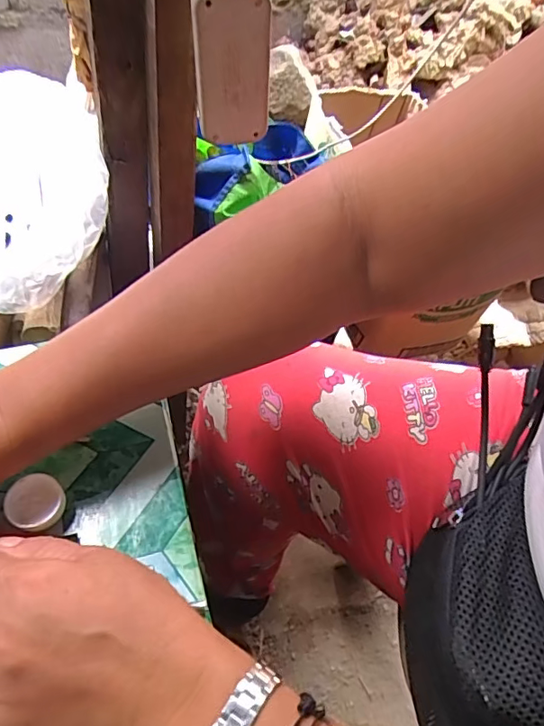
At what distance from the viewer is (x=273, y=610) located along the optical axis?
824 millimetres

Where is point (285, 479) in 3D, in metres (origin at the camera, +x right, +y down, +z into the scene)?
(0.011, 0.096, 0.424)

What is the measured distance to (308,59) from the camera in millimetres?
1313

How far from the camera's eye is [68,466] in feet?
1.051

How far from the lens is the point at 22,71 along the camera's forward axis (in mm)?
541

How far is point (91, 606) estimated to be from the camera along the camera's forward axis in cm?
22.2

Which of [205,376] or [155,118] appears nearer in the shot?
[205,376]

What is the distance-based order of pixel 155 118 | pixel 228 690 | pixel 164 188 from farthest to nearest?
pixel 164 188 → pixel 155 118 → pixel 228 690

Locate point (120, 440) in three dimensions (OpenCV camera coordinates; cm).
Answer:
(-9.7, 5.0, 33.0)

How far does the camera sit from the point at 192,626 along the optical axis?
0.229 metres

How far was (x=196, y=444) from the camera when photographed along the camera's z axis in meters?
0.509

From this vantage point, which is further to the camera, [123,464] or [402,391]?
[402,391]

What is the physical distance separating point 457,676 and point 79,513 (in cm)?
22.7

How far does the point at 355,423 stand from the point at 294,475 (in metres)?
0.066

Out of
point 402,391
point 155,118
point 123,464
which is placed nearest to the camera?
point 123,464

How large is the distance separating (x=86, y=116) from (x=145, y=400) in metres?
0.497

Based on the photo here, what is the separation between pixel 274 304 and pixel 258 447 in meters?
0.177

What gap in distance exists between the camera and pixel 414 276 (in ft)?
0.896

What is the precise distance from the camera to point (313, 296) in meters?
0.281

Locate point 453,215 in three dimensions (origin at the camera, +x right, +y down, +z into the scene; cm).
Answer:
(8.5, -6.9, 24.3)

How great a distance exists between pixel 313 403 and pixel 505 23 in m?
1.191

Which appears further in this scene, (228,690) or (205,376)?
(205,376)

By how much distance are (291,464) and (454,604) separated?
0.523 feet
